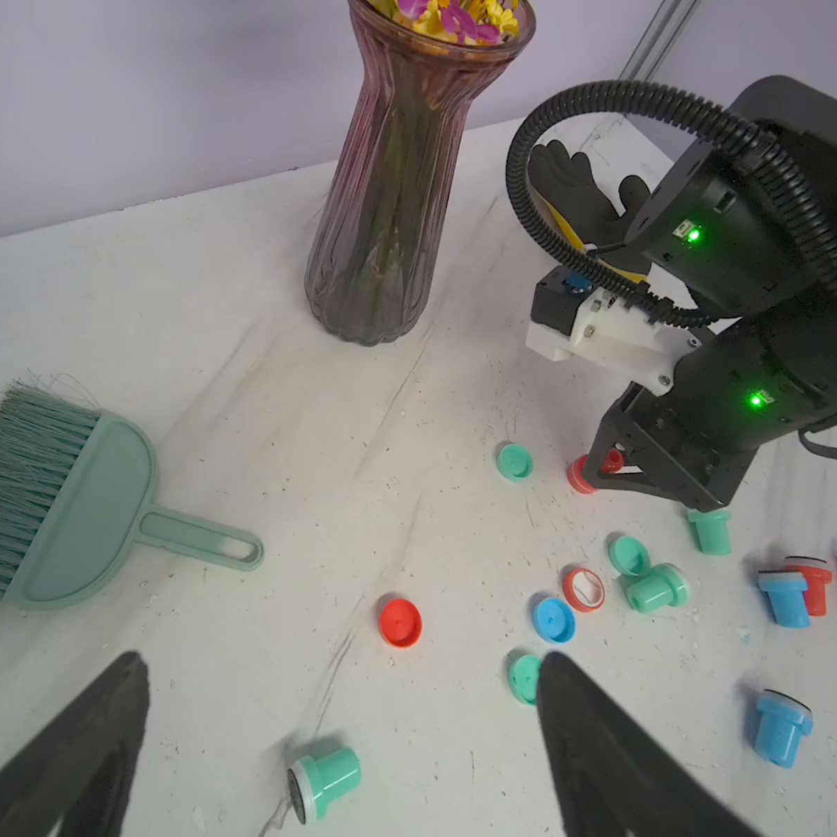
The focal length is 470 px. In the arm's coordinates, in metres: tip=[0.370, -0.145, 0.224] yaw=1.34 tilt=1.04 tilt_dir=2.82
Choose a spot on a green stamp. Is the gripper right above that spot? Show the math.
Green stamp: pixel (328, 783)
Spot straight below the gripper: (299, 710)
Error right in the picture ~ 0.015 m
Error up in the picture ~ -0.030 m
Picture right, in the arm's axes = (cos(yaw), sin(yaw)) = (cos(1.34), sin(1.34)) = (0.229, 0.973)
Picture up, in the arm's axes = (-sin(yaw), cos(yaw)) = (-0.973, 0.229)
Move = error right * picture right + error up * picture up = 0.015 * (0.229, 0.973) + (-0.030) * (-0.973, 0.229) = (0.033, 0.008) m
Goal = tip + move = (0.370, -0.145) + (0.033, 0.008) = (0.403, -0.137) m
Distance to move = sqrt(0.033**2 + 0.008**2) = 0.034 m
Lined up (within 0.02 m)? 0.034 >= 0.02, so no
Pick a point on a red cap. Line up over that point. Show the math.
Red cap: pixel (399, 622)
Spot straight below the gripper: (299, 710)
Error right in the picture ~ 0.060 m
Error up in the picture ~ 0.045 m
Picture right, in the arm's axes = (cos(yaw), sin(yaw)) = (cos(1.34), sin(1.34)) = (0.229, 0.973)
Picture up, in the arm's axes = (-sin(yaw), cos(yaw)) = (-0.973, 0.229)
Move = error right * picture right + error up * picture up = 0.060 * (0.229, 0.973) + 0.045 * (-0.973, 0.229) = (-0.030, 0.069) m
Goal = tip + move = (0.370, -0.145) + (-0.030, 0.069) = (0.340, -0.076) m
Distance to move = sqrt((-0.030)**2 + 0.069**2) = 0.075 m
Lined up already (within 0.02 m)? 0.075 >= 0.02, so no
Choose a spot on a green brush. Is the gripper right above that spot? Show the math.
Green brush: pixel (52, 507)
Spot straight below the gripper: (299, 710)
Error right in the picture ~ -0.157 m
Error up in the picture ~ 0.100 m
Picture right, in the arm's axes = (cos(yaw), sin(yaw)) = (cos(1.34), sin(1.34)) = (0.229, 0.973)
Picture up, in the arm's axes = (-sin(yaw), cos(yaw)) = (-0.973, 0.229)
Move = error right * picture right + error up * picture up = -0.157 * (0.229, 0.973) + 0.100 * (-0.973, 0.229) = (-0.133, -0.130) m
Goal = tip + move = (0.370, -0.145) + (-0.133, -0.130) = (0.237, -0.275) m
Distance to move = sqrt((-0.133)**2 + (-0.130)**2) = 0.186 m
Lined up (within 0.02 m)? 0.186 >= 0.02, so no
